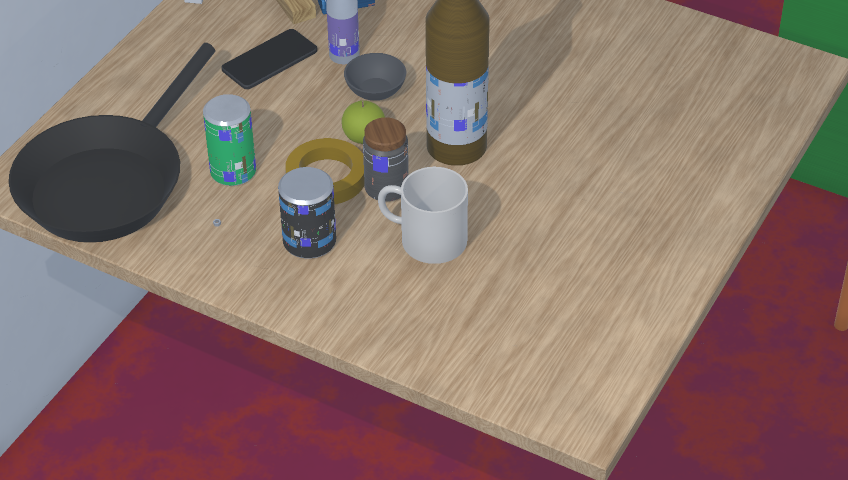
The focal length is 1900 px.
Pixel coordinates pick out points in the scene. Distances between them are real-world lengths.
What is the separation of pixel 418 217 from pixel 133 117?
526 mm

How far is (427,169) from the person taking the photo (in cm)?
258.5

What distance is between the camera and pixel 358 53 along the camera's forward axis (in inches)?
114.05

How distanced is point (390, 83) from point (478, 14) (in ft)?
1.041

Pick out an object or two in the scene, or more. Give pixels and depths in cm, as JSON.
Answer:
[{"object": "jar", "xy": [385, 156], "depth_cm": 260.9}]

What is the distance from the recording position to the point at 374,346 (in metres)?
2.486

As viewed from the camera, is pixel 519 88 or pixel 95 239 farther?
pixel 519 88

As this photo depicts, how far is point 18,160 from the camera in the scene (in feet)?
8.801

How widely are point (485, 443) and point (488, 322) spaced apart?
3.369 ft

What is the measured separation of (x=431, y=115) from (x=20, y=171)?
1.925 ft

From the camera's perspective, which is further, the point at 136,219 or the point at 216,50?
the point at 216,50

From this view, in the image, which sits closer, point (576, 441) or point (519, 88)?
point (576, 441)

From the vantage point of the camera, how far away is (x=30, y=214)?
2620 millimetres

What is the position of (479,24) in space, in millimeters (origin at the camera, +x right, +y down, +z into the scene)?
(75, -292, 2571)

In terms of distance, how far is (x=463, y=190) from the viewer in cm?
257.6

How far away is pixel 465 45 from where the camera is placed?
8.443 feet

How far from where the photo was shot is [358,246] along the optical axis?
8.583 feet

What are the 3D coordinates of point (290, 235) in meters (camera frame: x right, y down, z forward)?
(-0.181, -0.006, 2.574)
